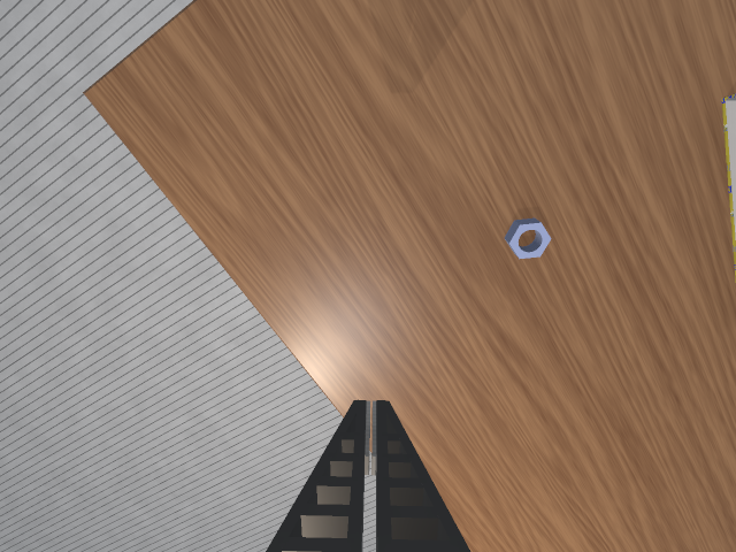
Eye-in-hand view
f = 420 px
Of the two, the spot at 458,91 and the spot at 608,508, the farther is the spot at 608,508.
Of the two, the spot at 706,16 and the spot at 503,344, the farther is the spot at 503,344.
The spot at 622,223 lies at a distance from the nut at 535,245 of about 7 centimeters.
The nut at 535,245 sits 31 centimeters from the camera.
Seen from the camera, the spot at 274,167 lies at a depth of 30 centimeters.
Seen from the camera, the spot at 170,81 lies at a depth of 28 centimeters.
